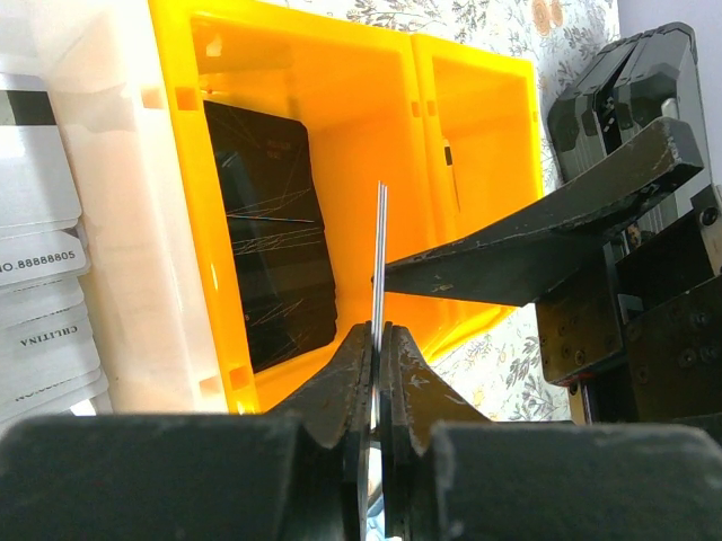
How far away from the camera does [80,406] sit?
7.87 inches

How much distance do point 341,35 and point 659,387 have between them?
170 mm

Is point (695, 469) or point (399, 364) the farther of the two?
point (399, 364)

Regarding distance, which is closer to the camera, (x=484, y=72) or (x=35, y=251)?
(x=35, y=251)

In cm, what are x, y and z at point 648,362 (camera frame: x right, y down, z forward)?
(9.2, 2.9, 14.9)

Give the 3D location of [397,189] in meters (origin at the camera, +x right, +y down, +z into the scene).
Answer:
(0.018, -0.039, 0.233)

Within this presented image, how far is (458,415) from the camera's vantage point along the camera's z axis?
0.079 m

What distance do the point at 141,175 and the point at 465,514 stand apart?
0.144 m

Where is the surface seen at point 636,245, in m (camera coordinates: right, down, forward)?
(0.106, -0.010, 0.180)

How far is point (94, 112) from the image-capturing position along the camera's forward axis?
162mm

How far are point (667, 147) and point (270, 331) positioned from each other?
18.7cm

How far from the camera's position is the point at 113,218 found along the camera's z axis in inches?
6.74

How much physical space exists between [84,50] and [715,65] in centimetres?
71.9

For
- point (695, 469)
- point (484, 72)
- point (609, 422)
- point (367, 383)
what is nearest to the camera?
point (695, 469)

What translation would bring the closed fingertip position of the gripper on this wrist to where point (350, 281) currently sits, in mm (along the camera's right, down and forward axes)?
(-12, -14, 125)

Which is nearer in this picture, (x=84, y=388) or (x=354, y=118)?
(x=84, y=388)

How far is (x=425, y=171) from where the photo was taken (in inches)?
9.01

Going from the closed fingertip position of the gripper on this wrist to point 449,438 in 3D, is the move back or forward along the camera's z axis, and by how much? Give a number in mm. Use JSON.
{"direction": "back", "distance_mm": 117}

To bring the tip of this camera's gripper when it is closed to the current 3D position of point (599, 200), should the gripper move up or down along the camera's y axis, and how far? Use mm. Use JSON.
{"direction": "up", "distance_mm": 43}

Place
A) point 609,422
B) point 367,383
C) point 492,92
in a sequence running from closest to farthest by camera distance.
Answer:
point 367,383, point 609,422, point 492,92

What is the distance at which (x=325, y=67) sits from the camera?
0.216m

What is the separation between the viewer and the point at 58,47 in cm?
16.9

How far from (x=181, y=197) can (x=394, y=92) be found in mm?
118

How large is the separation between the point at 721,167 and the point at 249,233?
2.172 ft

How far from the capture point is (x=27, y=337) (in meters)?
0.188

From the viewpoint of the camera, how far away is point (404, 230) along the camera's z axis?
0.236 metres

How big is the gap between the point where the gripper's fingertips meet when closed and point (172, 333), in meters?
0.065
